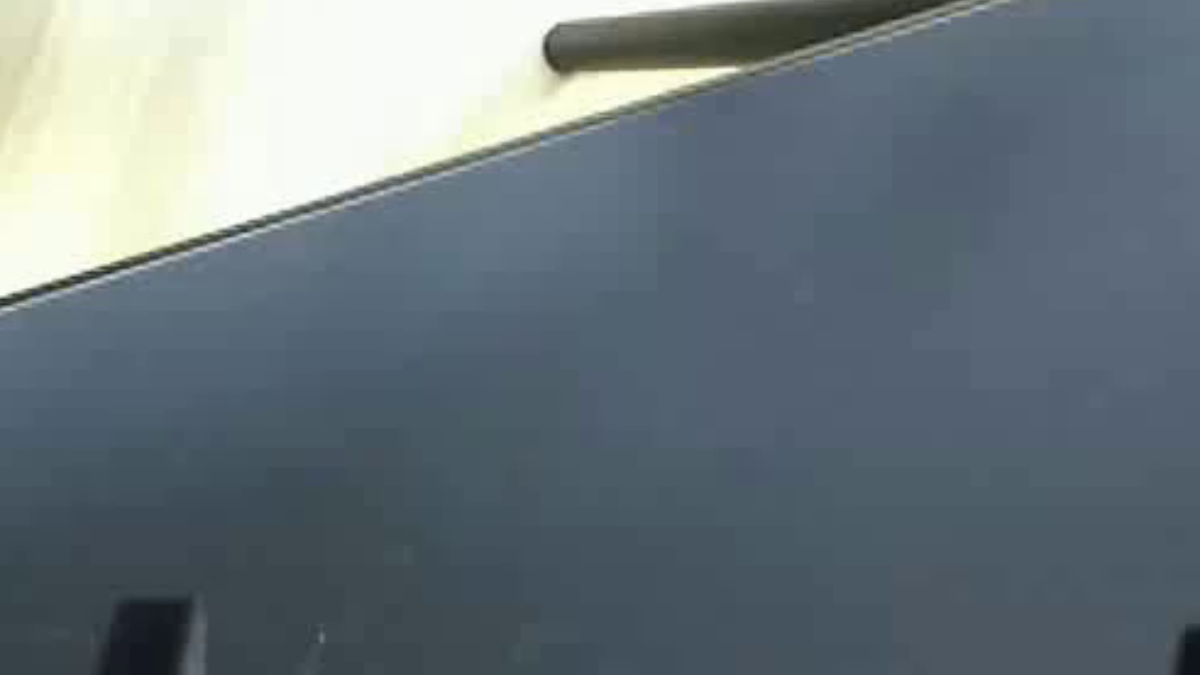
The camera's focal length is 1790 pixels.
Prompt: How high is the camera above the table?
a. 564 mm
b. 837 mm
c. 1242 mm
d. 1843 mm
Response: a.

